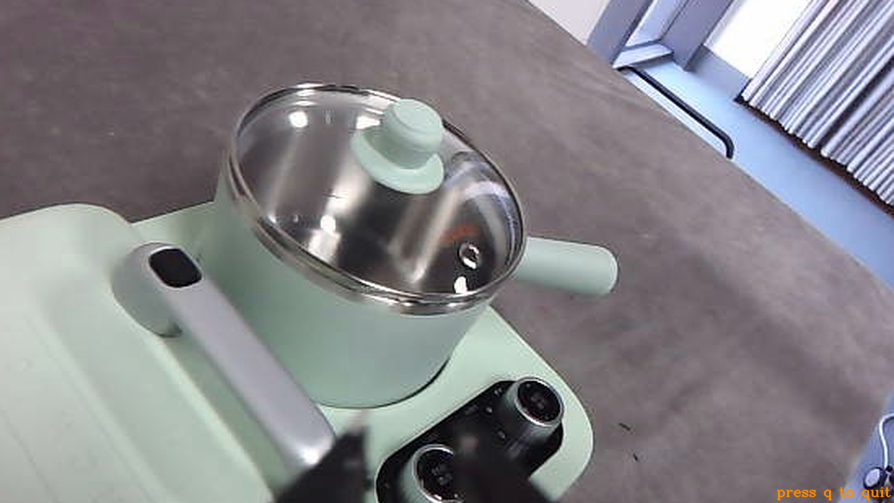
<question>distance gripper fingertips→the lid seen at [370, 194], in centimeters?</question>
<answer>Around 24.1 cm.</answer>
